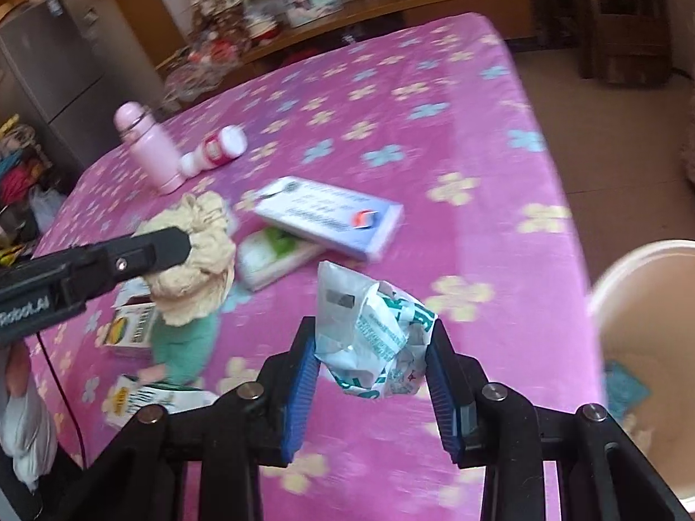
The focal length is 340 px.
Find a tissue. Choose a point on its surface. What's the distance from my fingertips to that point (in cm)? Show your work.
Where the fingertips would meet: pixel (370, 330), depth ≈ 12.9 cm
Tissue: pixel (372, 331), depth ≈ 9.5 cm
Ahead = object depth − fingertip depth = 9.5 − 12.9 = -3.4 cm
Right of the fingertips ≈ 0.0 cm
Down from the fingertips ≈ -0.9 cm
Distance = √(ahead² + right² + down²) = √((-3.4)² + 0.0² + (-0.9)²) = 3.5 cm
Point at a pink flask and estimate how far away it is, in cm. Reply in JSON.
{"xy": [149, 142], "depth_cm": 44.1}
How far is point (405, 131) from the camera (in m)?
0.370
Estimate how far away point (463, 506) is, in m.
0.132
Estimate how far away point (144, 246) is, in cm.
12.7
